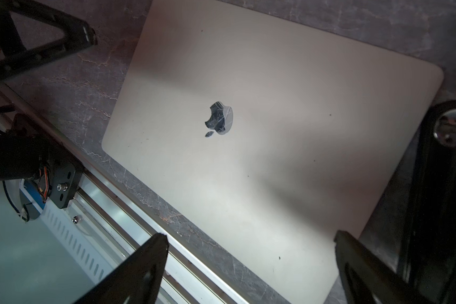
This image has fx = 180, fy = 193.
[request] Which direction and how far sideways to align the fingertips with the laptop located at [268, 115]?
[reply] 1.8 centimetres to the right
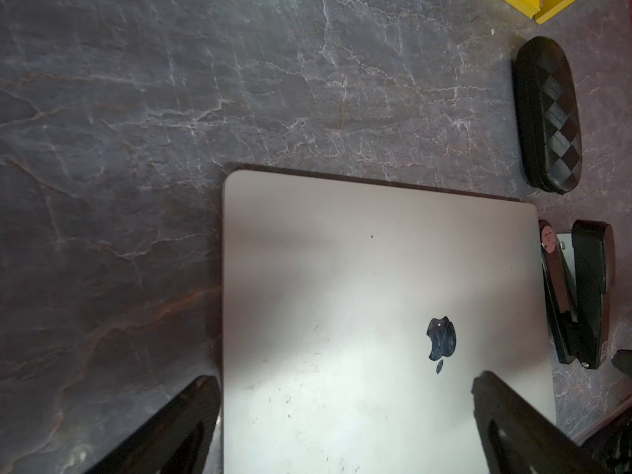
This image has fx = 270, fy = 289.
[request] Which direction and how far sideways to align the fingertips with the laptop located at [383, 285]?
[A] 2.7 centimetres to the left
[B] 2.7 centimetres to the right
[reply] [B] 2.7 centimetres to the right
